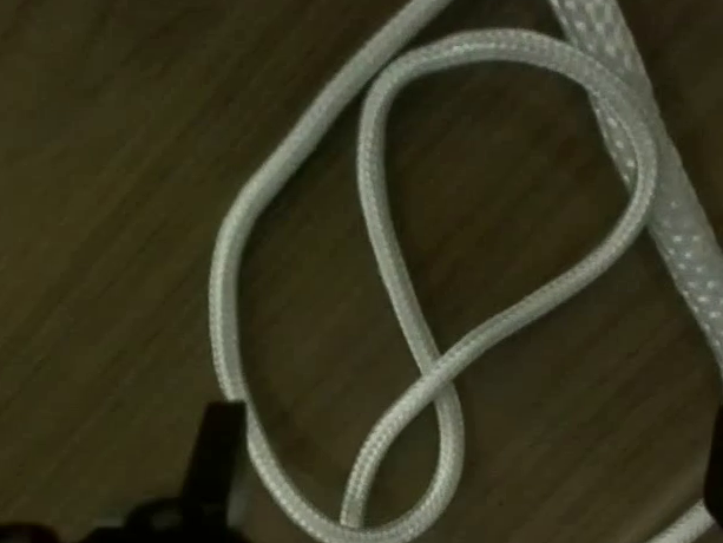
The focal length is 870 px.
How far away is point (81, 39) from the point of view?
199 mm

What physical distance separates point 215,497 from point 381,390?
111mm

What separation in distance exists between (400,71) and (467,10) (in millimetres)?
22

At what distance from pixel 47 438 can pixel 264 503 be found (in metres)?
0.06

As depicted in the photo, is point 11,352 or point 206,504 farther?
point 11,352

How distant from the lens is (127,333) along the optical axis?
8.52 inches

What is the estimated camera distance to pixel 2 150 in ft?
0.66

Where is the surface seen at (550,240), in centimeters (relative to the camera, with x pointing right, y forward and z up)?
(4.8, 22.6, 0.8)

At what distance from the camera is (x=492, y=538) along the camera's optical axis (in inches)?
9.61

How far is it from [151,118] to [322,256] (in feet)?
0.17

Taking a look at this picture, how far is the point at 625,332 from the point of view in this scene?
234mm

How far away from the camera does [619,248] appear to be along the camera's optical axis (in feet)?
0.72

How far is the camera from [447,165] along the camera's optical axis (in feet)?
0.71

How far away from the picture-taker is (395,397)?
23.0cm

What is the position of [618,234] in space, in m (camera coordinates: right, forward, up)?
(0.064, 0.220, 0.009)

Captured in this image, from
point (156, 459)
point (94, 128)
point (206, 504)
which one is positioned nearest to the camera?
point (206, 504)

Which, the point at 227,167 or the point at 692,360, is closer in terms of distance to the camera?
the point at 227,167

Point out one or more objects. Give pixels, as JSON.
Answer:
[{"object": "thick braided rope", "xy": [698, 261]}, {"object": "thin rope", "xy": [223, 298]}]
